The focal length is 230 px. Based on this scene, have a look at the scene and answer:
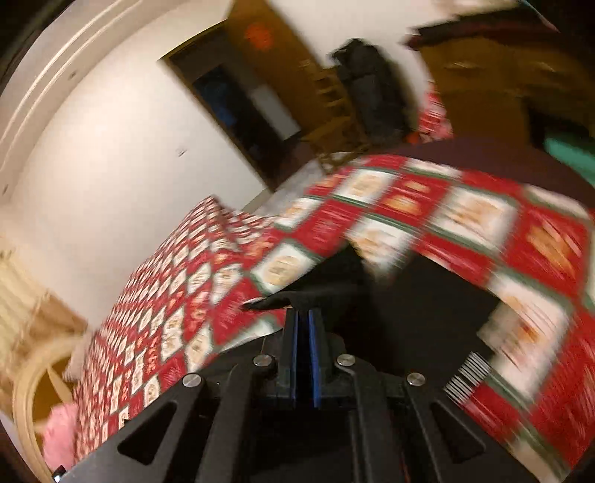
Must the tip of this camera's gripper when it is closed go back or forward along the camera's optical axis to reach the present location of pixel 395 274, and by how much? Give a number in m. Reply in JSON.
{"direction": "forward", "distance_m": 0.065}

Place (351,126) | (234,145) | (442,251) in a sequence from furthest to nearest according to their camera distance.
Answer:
(234,145) > (351,126) > (442,251)

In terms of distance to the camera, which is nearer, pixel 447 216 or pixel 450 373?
pixel 450 373

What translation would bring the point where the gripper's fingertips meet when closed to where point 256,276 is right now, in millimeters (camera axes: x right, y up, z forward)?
(-64, 5, 199)

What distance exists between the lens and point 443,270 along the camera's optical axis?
166 mm

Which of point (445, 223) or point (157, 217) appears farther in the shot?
point (157, 217)

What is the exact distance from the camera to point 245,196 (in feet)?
7.160

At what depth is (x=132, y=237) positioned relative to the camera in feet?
5.597

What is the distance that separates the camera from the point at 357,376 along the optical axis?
0.218ft

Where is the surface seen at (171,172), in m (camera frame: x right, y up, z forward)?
(-1.182, 0.762, 1.751)

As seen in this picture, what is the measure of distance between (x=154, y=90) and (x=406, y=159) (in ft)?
7.694

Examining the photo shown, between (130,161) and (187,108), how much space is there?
730 mm

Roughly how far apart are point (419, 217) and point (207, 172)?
6.935 ft

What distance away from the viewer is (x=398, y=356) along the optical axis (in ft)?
0.469

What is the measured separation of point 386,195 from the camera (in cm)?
28.1

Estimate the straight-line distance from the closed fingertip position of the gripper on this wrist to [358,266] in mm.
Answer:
109

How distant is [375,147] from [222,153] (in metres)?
1.397

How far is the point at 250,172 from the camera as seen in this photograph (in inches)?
84.28

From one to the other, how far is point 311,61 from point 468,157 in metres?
1.765

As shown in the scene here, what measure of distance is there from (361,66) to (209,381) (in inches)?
64.35

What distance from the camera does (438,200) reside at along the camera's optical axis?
8.60 inches

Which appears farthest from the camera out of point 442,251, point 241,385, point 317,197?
point 317,197

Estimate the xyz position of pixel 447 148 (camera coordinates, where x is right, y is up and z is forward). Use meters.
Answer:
(0.225, 0.163, 0.267)

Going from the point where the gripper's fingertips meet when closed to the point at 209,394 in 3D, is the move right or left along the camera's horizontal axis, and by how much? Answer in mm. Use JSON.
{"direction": "left", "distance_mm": 31}

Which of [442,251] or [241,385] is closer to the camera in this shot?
[241,385]

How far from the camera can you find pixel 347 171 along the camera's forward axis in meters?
0.391

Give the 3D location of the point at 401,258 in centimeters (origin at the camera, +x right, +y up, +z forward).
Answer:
(9.6, -0.3, 20.3)
